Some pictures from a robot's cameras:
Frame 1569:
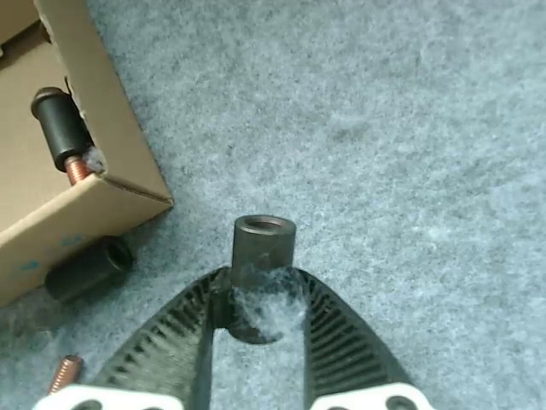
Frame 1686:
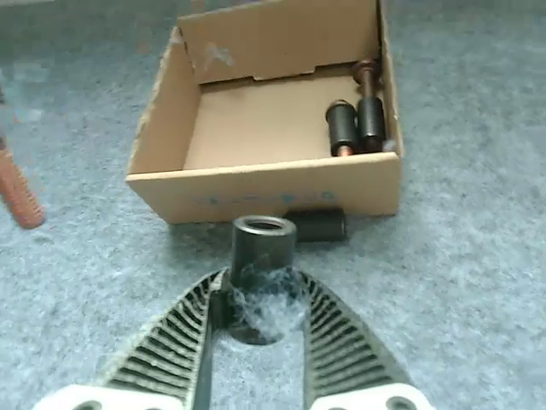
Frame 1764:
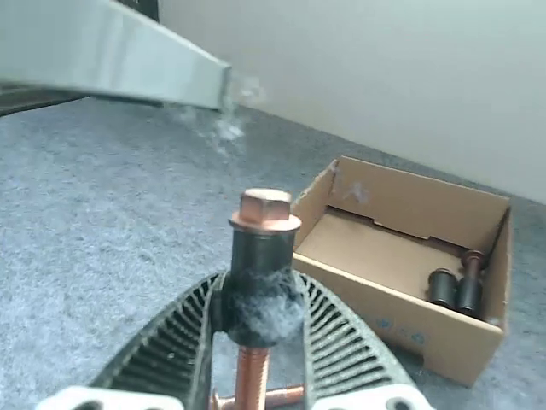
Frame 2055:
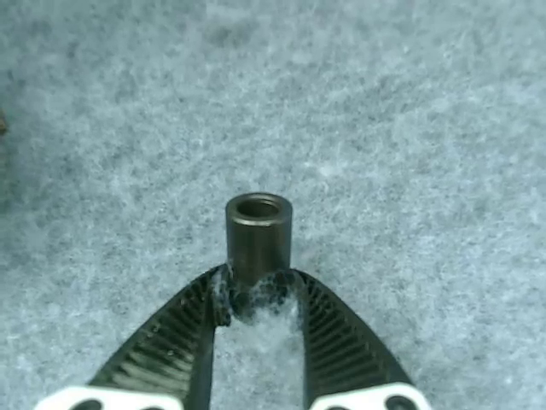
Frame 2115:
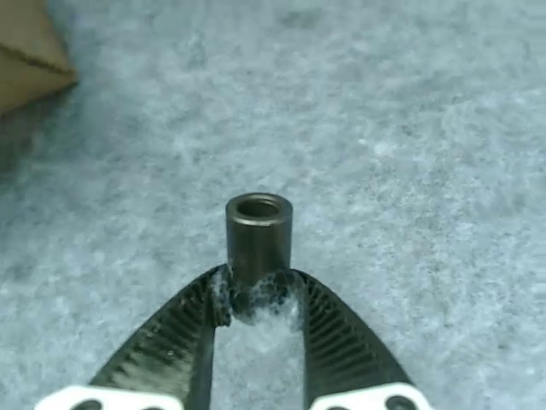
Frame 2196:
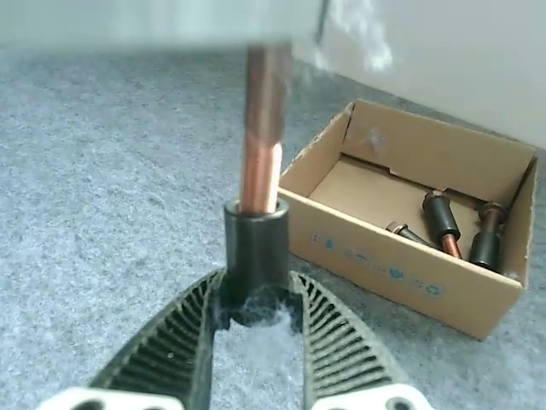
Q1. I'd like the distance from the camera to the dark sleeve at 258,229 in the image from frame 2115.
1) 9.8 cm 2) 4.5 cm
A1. 1) 9.8 cm

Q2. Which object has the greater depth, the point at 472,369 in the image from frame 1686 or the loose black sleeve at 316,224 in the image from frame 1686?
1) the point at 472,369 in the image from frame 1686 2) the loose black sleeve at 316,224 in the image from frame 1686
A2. 2) the loose black sleeve at 316,224 in the image from frame 1686

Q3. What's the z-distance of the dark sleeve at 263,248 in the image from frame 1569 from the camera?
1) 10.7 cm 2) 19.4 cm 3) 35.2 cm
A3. 1) 10.7 cm

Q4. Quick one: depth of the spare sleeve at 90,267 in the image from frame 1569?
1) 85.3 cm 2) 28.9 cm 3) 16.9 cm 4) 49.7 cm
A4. 3) 16.9 cm

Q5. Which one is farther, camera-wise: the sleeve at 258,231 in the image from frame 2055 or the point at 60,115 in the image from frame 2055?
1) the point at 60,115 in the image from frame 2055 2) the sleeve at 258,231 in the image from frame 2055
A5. 1) the point at 60,115 in the image from frame 2055

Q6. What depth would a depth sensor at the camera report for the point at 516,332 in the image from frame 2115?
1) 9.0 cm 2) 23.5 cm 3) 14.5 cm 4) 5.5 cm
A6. 3) 14.5 cm

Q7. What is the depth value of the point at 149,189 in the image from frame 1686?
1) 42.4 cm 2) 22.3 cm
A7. 2) 22.3 cm

